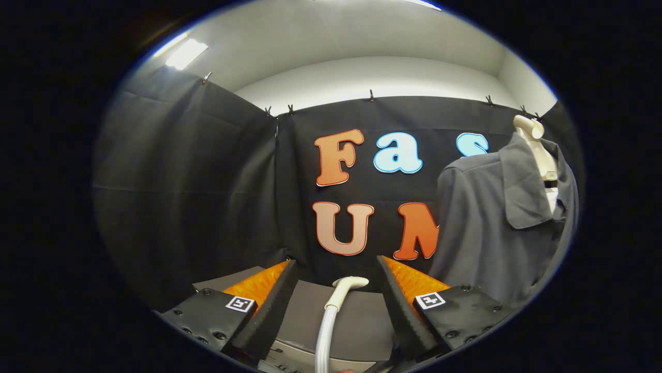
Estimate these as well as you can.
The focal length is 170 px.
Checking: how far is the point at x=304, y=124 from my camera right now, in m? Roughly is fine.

1.01m

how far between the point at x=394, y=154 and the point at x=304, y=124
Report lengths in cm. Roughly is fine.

61cm

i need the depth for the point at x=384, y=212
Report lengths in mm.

800mm

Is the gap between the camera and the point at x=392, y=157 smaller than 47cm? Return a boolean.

false

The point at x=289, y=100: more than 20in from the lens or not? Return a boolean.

true

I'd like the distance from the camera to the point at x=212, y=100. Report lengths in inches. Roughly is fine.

21in

